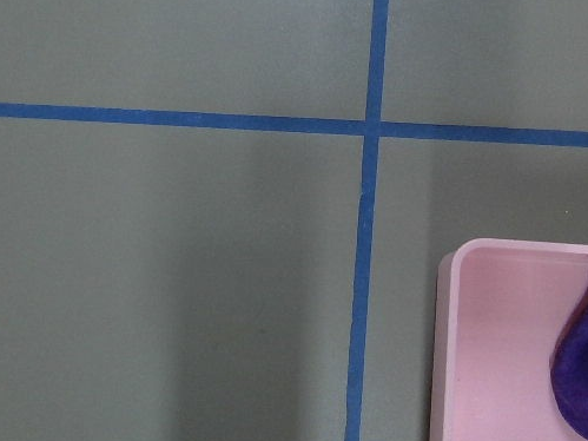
The distance from the camera to the spot at pixel (253,209) is 14.5 inches.
The straight-line distance between the spot at pixel (454,151) and the spot at pixel (519,123) is 1.8 inches.
From where the picture was taken, the spot at pixel (141,425) is about 14.7 inches away.
The straight-line distance between the spot at pixel (271,368) and the spot at pixel (146,64) is 8.9 inches.
The estimated depth of the spot at pixel (519,123) from the camera is 13.8 inches.
The vector from the spot at pixel (253,209) to the spot at pixel (141,425) has a length of 6.4 inches.
